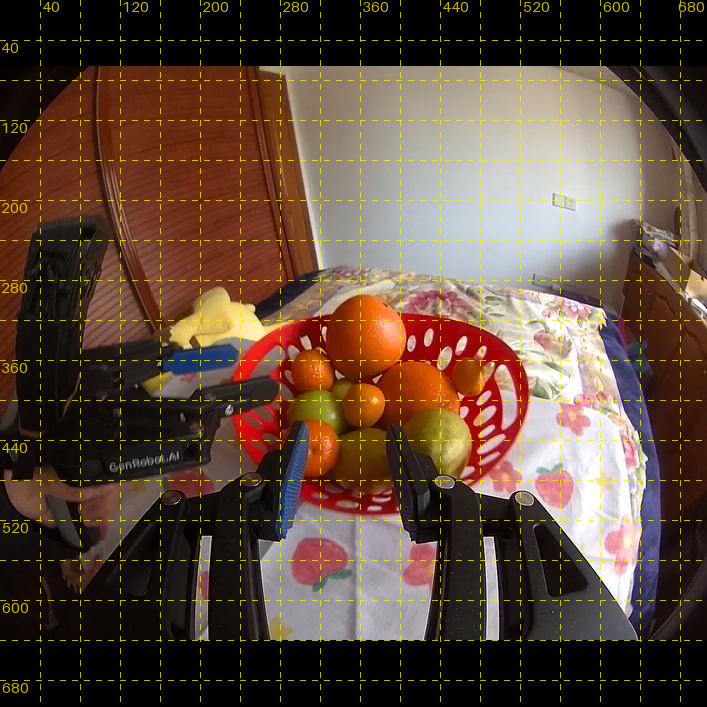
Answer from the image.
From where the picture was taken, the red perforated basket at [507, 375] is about 8 inches away.
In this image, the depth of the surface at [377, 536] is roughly 8 inches.
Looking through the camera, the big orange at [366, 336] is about 10 inches away.
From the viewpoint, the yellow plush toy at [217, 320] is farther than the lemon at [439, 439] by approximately 20 inches.
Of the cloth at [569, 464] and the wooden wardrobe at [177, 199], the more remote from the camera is the wooden wardrobe.
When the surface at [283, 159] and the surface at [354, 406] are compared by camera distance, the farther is the surface at [283, 159].
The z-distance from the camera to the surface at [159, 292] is 28 inches.
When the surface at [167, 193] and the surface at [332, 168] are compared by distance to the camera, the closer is the surface at [167, 193].
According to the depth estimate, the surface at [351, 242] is 82 inches from the camera.
